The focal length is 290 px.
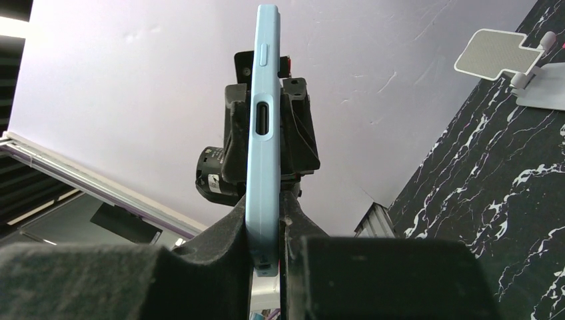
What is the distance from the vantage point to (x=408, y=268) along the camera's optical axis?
0.104ft

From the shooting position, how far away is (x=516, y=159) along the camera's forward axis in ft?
1.31

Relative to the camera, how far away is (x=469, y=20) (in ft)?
1.94

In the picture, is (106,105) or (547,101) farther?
(106,105)

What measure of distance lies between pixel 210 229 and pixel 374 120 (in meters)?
0.64

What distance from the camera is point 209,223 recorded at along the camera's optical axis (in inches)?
30.89

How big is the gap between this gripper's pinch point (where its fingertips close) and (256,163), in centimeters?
4.1

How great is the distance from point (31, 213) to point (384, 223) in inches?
137.27

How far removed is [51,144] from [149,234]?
0.38 metres

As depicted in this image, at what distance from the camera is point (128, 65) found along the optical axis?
664 mm

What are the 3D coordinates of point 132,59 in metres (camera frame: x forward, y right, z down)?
(0.660, -0.347, -0.238)

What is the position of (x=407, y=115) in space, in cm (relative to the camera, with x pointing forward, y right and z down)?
(66.2, 28.6, -10.9)

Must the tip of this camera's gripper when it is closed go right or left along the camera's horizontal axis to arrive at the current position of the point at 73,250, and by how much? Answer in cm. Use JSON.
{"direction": "left", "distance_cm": 1.6}

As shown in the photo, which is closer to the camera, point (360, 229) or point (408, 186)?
point (408, 186)

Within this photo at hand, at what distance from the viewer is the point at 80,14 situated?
63.6 centimetres

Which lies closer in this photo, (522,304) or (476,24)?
(522,304)

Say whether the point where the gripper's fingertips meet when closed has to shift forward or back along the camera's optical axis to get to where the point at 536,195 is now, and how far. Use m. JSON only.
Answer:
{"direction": "forward", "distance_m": 0.196}

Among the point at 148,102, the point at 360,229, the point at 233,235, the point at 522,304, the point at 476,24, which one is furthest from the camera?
the point at 360,229

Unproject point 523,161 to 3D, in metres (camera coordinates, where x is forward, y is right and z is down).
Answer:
(0.385, 0.324, -0.003)

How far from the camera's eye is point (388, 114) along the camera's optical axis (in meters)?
0.67

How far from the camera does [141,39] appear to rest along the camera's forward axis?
644mm

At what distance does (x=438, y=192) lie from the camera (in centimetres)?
52.8

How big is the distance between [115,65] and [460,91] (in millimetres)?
777

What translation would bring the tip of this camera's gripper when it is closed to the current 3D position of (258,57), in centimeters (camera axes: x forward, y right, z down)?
(-0.6, -0.4, -7.0)

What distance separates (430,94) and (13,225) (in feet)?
11.82

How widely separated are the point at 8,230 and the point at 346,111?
3429 mm

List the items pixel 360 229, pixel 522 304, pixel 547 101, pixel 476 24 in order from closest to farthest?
1. pixel 522 304
2. pixel 547 101
3. pixel 476 24
4. pixel 360 229
